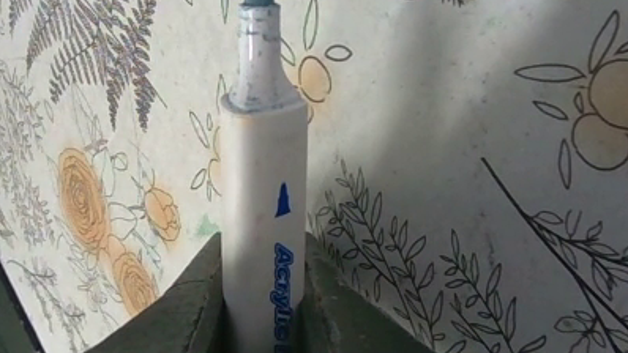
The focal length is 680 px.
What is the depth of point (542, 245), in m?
0.107
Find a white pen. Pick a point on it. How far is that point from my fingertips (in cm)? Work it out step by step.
Where the fingertips would meet: pixel (264, 244), depth: about 14.9 cm
White pen: pixel (264, 120), depth: about 9.0 cm
Ahead = object depth - fingertip depth = 9.0 - 14.9 = -5.9 cm
Right of the fingertips: about 0.0 cm
Down from the fingertips: about -2.4 cm
Distance = sqrt(ahead^2 + right^2 + down^2) = sqrt((-5.9)^2 + 0.0^2 + (-2.4)^2) = 6.4 cm
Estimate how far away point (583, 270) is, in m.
0.103
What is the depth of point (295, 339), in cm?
10.4
